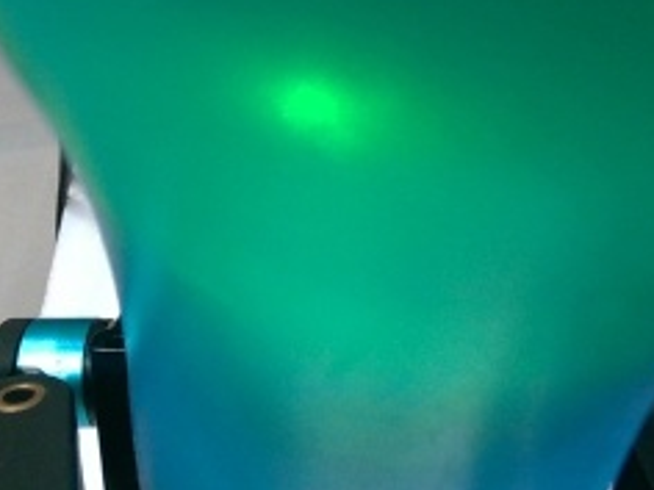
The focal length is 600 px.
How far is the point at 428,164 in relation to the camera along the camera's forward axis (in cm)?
4.9

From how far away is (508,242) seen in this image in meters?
0.05

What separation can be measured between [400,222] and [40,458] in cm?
4.4

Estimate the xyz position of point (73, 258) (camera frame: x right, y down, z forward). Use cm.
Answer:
(-12.1, 0.7, 27.5)

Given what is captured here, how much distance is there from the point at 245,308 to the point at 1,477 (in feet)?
0.10

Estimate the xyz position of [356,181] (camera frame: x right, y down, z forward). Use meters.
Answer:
(0.002, -0.005, 0.049)

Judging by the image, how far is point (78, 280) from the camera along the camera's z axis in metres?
0.27

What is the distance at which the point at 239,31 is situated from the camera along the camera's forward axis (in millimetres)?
46

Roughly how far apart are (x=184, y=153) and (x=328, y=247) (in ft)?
0.05

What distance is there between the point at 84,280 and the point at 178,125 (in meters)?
0.24

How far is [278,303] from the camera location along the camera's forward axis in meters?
0.05

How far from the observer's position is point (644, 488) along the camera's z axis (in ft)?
0.24

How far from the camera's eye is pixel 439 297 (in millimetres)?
53

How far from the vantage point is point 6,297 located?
1.21m

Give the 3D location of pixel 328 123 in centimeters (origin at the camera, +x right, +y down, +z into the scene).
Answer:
(0.0, -1.0, 4.8)

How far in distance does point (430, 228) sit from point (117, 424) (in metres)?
0.06

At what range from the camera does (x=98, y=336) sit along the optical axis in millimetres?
86
